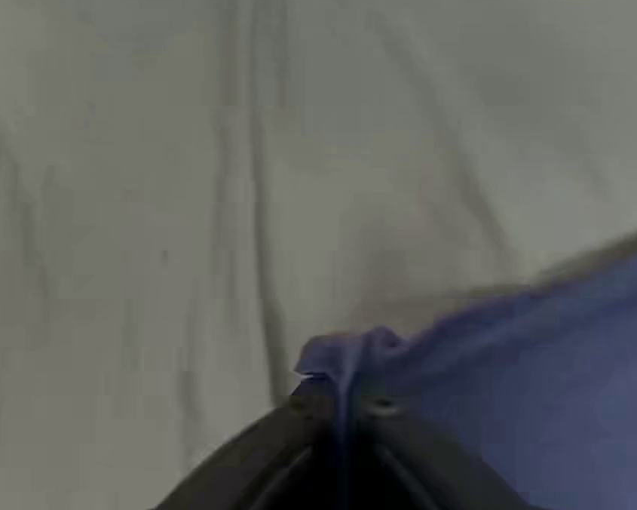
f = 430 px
Prompt: Is pixel (x=190, y=437) nearer the camera than pixel (x=608, y=210), or is it the reverse?
A: pixel (x=190, y=437)
B: pixel (x=608, y=210)
Response: A: pixel (x=190, y=437)

Prompt: What's the camera's distance to pixel (x=531, y=28)?
A: 19 cm
B: 90 cm
C: 42 cm
Response: A: 19 cm

Prompt: Assess if pixel (x=194, y=386) is at a larger distance from the camera than pixel (x=127, y=62).
A: Yes
B: No
Response: B: No

Prompt: What depth would a depth sensor at the camera report for pixel (x=22, y=72)?
A: 67 cm
B: 129 cm
C: 18 cm
D: 35 cm
Response: C: 18 cm

Prompt: Tell me the distance from the viewpoint to pixel (x=12, y=322).
A: 14 cm
B: 7 cm
C: 29 cm
D: 3 cm
Response: A: 14 cm

Prompt: Could you work out the distance between pixel (x=531, y=28) and pixel (x=608, y=210)?
A: 11 cm
B: 5 cm
C: 2 cm
Response: A: 11 cm

